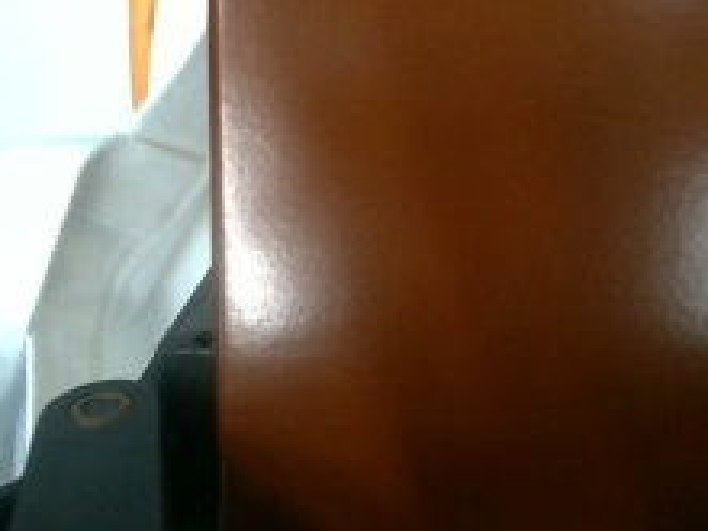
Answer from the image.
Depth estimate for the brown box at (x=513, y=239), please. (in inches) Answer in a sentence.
The brown box at (x=513, y=239) is at a depth of 2.7 inches.
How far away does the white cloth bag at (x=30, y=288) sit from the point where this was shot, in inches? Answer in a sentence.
The range from the camera to the white cloth bag at (x=30, y=288) is 6.0 inches.
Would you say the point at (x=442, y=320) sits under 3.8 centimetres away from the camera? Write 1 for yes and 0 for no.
0
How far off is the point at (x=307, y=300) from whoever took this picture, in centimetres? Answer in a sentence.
The z-distance from the camera to the point at (x=307, y=300) is 7.0 centimetres.
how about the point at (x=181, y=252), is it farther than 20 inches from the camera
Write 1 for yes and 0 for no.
0
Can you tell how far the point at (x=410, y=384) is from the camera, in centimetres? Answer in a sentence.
From where the picture was taken, the point at (x=410, y=384) is about 7.0 centimetres away.
